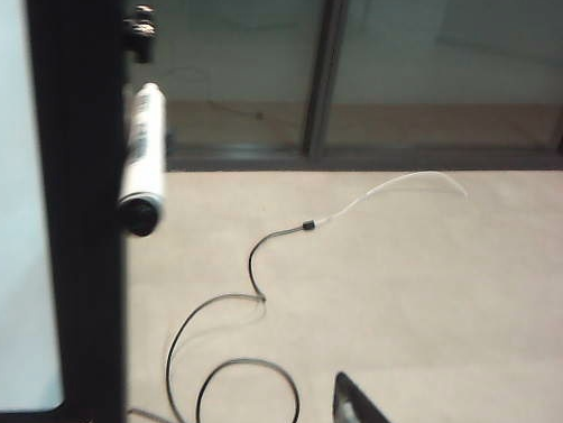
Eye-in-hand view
From the end effector fingertips to the marker pen at x=144, y=158 it is 12 cm.
